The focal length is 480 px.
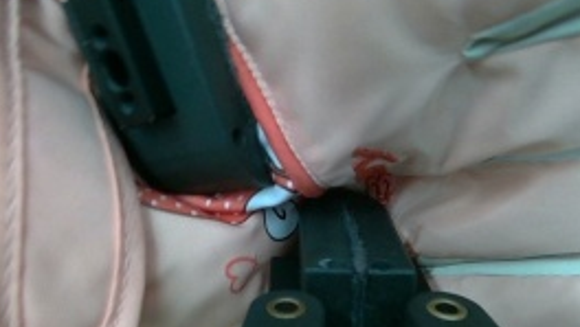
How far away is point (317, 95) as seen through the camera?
88 millimetres

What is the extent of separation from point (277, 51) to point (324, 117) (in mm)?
15

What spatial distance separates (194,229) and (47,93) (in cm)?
3.3

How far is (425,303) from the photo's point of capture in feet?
0.216

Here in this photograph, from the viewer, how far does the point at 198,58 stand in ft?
0.242

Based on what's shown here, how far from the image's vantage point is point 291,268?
0.082 m

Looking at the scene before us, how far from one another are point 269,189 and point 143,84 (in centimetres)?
3.2

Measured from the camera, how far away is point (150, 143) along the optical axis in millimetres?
79

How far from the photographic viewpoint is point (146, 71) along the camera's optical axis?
0.241 ft

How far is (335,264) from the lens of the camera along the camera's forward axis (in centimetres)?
7.1

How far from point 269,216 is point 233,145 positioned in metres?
0.014

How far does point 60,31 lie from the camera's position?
7.6 centimetres

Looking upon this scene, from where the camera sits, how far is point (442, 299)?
67 mm

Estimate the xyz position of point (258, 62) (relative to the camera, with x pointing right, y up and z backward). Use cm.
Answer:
(-0.6, 1.8, -8.7)

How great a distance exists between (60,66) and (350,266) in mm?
55

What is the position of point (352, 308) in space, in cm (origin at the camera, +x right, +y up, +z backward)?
(0.9, -2.2, -7.1)

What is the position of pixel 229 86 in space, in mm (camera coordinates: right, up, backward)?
(-10, 13, -82)
